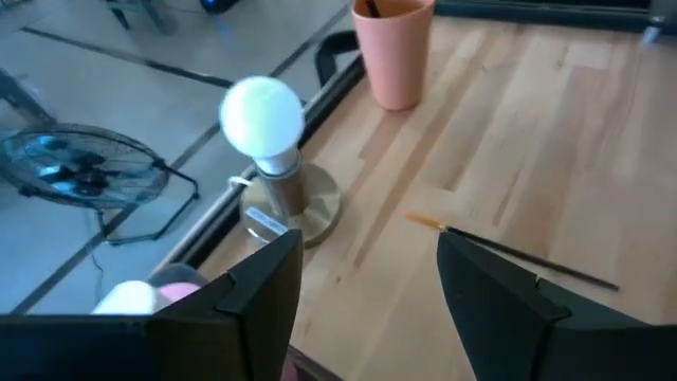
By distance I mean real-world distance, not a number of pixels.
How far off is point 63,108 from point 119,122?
2.156 ft

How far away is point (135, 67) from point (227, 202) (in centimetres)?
296.1

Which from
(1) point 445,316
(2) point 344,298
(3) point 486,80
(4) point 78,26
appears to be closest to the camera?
(1) point 445,316

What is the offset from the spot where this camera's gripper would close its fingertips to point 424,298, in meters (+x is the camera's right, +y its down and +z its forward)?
(0.057, 0.066, 0.165)

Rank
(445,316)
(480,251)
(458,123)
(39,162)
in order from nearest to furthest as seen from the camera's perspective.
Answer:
1. (480,251)
2. (445,316)
3. (458,123)
4. (39,162)

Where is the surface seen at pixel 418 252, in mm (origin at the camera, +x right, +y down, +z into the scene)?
(68, 52, 301)

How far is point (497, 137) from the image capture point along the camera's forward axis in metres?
0.368

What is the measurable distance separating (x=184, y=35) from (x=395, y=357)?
3336 mm

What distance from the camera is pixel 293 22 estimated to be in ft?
8.679

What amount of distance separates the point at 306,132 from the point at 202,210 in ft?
4.242

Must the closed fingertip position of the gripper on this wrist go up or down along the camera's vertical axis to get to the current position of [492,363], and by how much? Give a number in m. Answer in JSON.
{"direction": "down", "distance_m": 0.019}

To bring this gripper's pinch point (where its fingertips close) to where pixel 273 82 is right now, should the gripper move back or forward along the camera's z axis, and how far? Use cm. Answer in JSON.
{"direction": "forward", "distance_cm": 12.6}

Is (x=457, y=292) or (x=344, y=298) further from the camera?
(x=344, y=298)

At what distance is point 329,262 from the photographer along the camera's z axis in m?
0.312

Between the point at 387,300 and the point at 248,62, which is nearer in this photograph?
the point at 387,300

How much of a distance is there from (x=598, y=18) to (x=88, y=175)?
1555 millimetres

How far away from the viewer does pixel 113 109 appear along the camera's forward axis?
2.328 metres

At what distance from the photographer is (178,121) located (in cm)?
207.4

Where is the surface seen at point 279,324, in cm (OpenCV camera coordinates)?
(-1.5, 3.1, 8.1)

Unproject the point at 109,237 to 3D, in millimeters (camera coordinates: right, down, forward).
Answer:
(-1061, 204, 1557)

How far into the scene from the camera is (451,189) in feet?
1.104

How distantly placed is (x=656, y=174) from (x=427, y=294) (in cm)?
23.7

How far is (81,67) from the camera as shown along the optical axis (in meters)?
2.899

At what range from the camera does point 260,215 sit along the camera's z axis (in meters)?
0.327

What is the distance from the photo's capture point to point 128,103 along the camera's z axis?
2.343m

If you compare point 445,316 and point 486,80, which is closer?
point 445,316

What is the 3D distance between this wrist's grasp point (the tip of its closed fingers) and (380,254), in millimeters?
203
